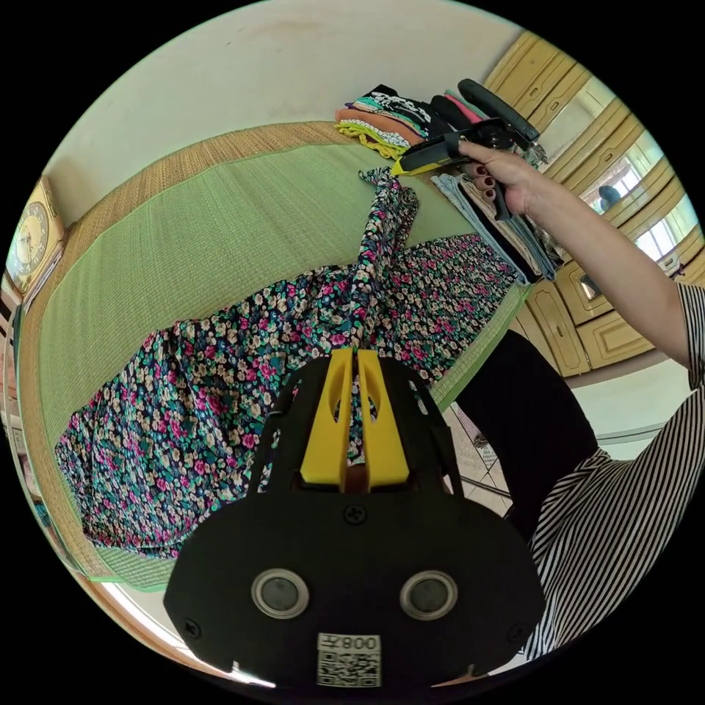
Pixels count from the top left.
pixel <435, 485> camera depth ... 5.8 centimetres.
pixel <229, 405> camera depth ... 26.7 centimetres.
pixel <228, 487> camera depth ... 24.0 centimetres.
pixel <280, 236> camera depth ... 36.9 centimetres.
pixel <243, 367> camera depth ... 28.8 centimetres.
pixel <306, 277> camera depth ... 32.9 centimetres.
